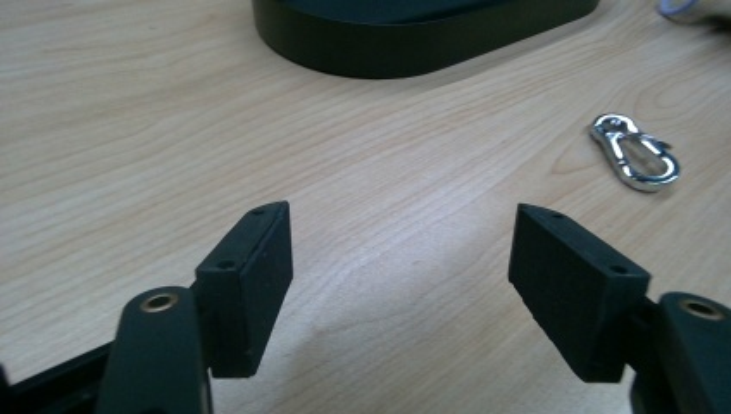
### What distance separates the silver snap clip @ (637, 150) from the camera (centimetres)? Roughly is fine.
About 18 centimetres

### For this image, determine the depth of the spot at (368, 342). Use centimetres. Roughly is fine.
About 12 centimetres

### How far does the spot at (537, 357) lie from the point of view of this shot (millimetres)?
About 119 millimetres

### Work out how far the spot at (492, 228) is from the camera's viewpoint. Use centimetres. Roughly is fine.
About 15 centimetres

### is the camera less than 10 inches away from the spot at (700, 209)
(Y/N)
Y

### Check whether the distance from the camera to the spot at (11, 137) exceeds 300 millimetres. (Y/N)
N

